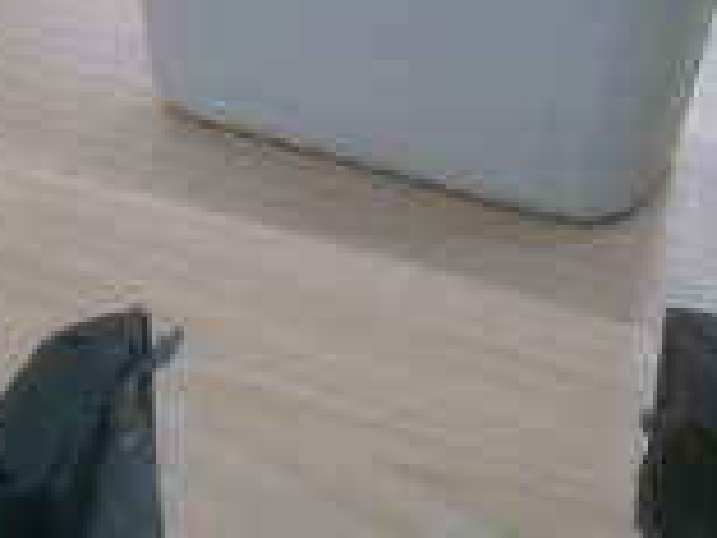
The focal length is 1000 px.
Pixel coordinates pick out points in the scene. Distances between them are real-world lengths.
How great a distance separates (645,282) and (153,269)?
0.365 ft

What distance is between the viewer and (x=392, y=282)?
0.740 feet

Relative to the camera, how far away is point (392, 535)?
169mm

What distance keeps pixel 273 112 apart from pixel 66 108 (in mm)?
67

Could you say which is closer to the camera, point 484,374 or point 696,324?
point 696,324

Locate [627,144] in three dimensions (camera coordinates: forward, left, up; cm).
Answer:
(23.1, -6.1, 2.8)

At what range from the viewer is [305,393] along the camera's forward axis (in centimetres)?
19.7

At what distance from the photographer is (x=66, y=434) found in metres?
0.076

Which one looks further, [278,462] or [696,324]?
[278,462]

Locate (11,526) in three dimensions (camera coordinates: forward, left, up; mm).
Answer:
(68, 24, -18)

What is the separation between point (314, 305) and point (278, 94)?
68mm

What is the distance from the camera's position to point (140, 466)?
0.088 metres

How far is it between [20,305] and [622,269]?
5.33 inches

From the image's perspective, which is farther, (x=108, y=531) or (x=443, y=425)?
(x=443, y=425)

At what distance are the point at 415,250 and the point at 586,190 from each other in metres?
0.042

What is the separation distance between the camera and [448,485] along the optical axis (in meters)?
0.178

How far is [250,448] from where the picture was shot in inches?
7.28

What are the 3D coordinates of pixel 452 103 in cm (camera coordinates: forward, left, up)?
(23.7, -2.2, 3.8)

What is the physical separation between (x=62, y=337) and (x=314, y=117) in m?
0.172

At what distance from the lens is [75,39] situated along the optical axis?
328mm

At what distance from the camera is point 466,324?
0.703ft
